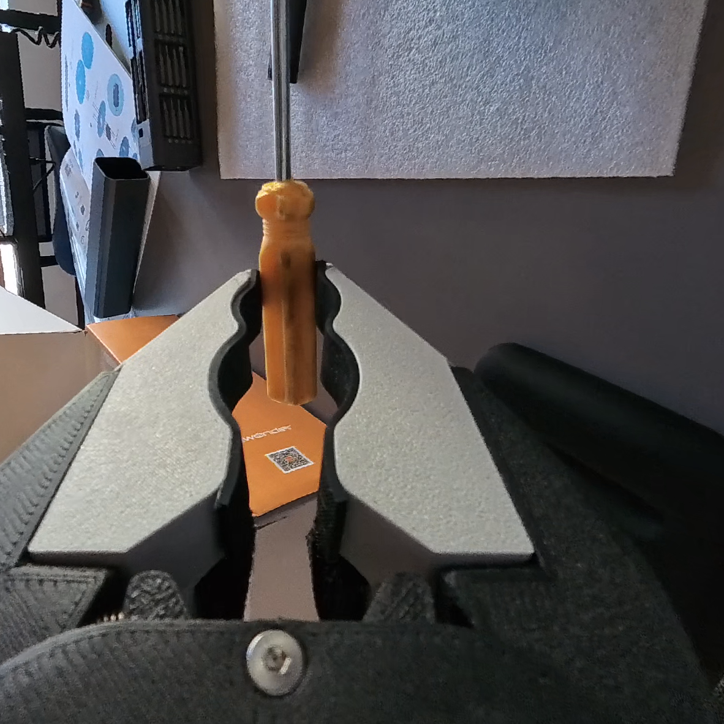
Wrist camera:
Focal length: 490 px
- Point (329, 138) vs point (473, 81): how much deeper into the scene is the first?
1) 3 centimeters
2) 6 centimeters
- 2) 6 centimeters
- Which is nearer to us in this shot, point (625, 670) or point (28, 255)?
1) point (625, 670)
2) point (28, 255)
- 1) point (625, 670)
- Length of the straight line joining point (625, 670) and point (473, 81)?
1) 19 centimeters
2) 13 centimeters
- 1) 19 centimeters
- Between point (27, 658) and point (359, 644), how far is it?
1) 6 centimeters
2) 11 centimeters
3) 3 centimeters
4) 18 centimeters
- 3) 3 centimeters
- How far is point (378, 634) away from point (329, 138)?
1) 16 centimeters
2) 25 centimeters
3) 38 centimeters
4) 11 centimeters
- 2) 25 centimeters
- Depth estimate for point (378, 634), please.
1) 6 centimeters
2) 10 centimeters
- 1) 6 centimeters
